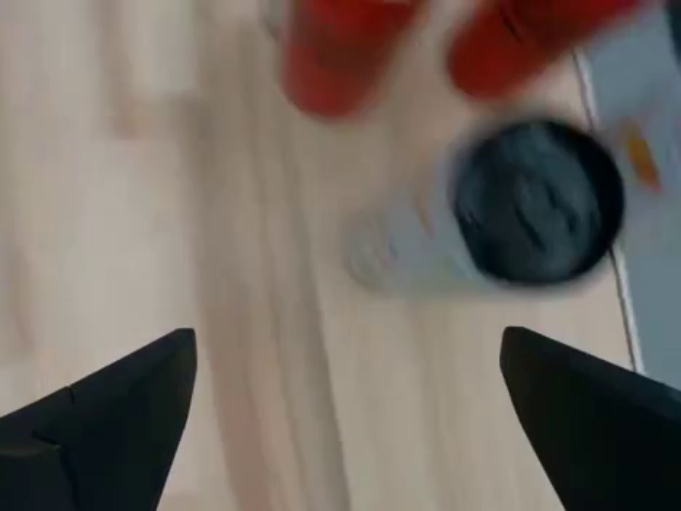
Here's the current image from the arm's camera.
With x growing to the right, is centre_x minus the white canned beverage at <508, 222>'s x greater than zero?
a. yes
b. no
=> b.
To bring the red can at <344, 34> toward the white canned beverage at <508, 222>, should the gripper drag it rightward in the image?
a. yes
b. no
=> a.
